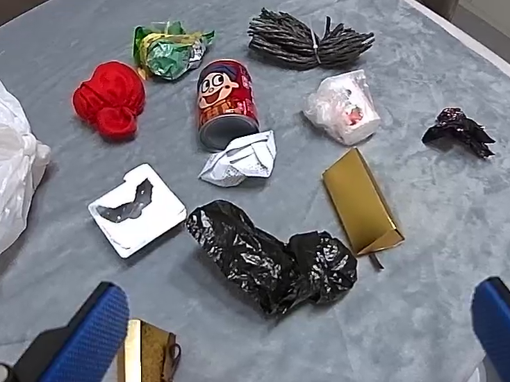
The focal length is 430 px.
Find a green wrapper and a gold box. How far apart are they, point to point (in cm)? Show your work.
Green wrapper: at (167, 53), depth ≈ 47.6 cm
Gold box: at (367, 221), depth ≈ 40.1 cm
Difference across the image ≈ 29.0 cm
Depth difference = 47.6 − 40.1 = 7.5 cm
Straight-line distance = √(difference across the image² + depth difference²) = √(29.0² + 7.5²) = 30.0 cm
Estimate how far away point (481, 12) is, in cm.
209.4
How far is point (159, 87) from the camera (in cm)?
50.6
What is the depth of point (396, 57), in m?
0.601
